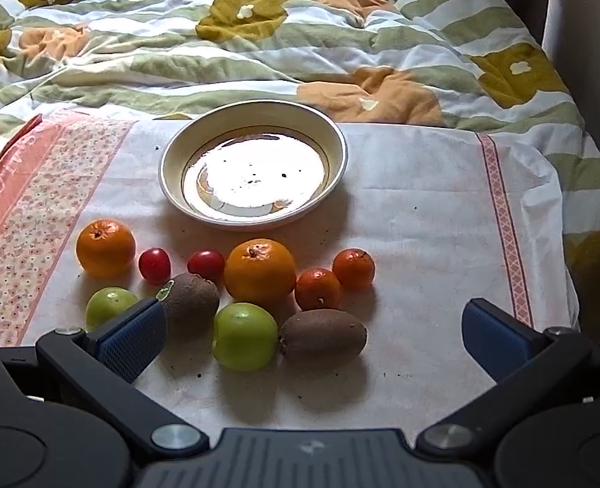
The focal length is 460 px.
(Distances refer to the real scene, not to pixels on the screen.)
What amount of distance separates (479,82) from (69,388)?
998 millimetres

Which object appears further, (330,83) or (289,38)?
(289,38)

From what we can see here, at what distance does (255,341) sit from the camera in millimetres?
340

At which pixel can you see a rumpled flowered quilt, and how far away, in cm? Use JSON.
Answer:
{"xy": [242, 35], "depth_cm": 103.8}

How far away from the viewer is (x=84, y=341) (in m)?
0.096

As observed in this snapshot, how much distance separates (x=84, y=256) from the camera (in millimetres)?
405

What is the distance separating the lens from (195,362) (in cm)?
37.0

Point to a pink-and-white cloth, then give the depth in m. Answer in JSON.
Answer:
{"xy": [428, 196], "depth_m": 0.475}

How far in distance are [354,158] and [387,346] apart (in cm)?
23.4

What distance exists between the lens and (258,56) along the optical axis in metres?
1.012

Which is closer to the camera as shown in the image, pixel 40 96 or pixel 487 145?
pixel 487 145

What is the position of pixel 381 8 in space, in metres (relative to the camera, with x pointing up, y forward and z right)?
(0.654, 1.164, 0.229)

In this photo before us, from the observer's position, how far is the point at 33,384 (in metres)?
0.082

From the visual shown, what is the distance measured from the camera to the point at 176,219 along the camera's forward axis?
474 millimetres

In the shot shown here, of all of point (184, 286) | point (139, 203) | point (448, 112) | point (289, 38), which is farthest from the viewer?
point (289, 38)

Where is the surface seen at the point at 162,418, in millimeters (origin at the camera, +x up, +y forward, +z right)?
(-27, 67, -21)

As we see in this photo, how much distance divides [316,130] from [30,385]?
1.552 ft

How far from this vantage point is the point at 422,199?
47.2cm

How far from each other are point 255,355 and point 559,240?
0.912 feet

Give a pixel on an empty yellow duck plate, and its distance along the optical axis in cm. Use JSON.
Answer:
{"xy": [335, 157], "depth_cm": 48.9}
